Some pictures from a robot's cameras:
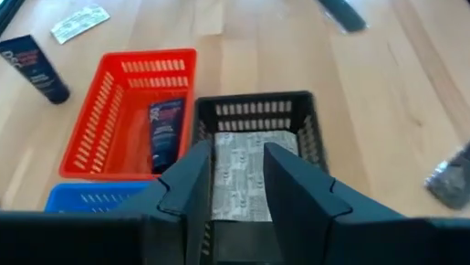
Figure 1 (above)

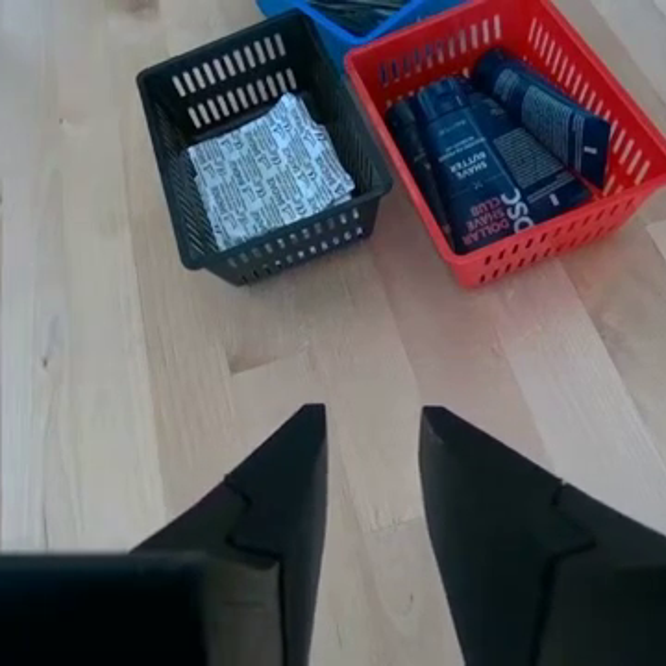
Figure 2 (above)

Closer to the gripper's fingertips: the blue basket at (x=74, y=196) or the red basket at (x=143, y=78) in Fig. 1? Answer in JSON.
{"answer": "blue basket"}
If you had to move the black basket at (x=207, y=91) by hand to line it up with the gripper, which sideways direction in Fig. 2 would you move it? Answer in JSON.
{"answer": "right"}
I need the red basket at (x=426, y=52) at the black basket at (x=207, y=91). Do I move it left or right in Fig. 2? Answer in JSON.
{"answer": "left"}
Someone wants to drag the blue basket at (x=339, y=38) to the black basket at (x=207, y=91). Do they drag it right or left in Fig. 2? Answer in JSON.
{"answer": "left"}
